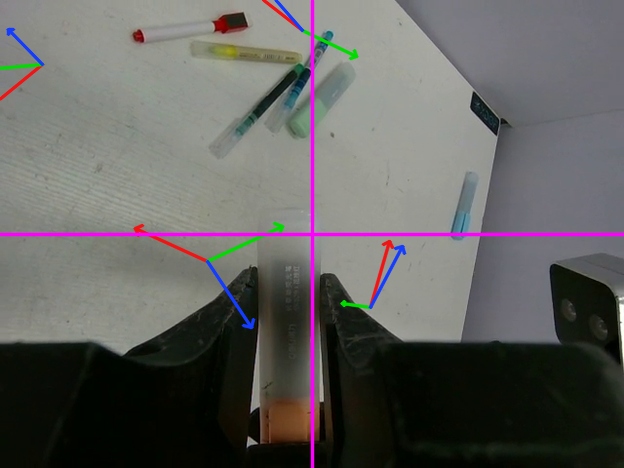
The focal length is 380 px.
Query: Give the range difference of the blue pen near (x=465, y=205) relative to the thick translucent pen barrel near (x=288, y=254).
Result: Along the optical axis, the blue pen near (x=465, y=205) is offset behind the thick translucent pen barrel near (x=288, y=254) by 492 mm.
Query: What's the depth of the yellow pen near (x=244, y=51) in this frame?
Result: Relative to the camera, the yellow pen near (x=244, y=51) sits at a depth of 358 mm.
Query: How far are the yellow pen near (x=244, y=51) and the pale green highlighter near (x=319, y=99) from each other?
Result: Taking depth into account, the yellow pen near (x=244, y=51) and the pale green highlighter near (x=319, y=99) are 96 mm apart.
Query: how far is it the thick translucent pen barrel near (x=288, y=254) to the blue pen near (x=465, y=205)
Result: As the crow flies, the thick translucent pen barrel near (x=288, y=254) to the blue pen near (x=465, y=205) is 565 mm.
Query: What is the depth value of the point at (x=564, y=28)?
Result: The depth of the point at (x=564, y=28) is 494 mm.
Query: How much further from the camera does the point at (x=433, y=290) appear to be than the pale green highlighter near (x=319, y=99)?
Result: The depth of the point at (x=433, y=290) minus the depth of the pale green highlighter near (x=319, y=99) comes out to 184 mm.
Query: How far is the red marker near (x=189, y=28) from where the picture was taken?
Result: The red marker near (x=189, y=28) has a depth from the camera of 327 mm.
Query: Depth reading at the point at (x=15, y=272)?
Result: Looking through the camera, the point at (x=15, y=272) is about 265 mm away.
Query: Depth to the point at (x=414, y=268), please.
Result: In this image, the depth of the point at (x=414, y=268) is roughly 562 mm.
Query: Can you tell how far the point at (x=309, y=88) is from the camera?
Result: Relative to the camera, the point at (x=309, y=88) sits at a depth of 419 mm.
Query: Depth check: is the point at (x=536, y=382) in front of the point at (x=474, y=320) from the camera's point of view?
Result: yes
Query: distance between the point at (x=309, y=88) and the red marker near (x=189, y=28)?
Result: The vector from the point at (x=309, y=88) to the red marker near (x=189, y=28) has a length of 140 mm.
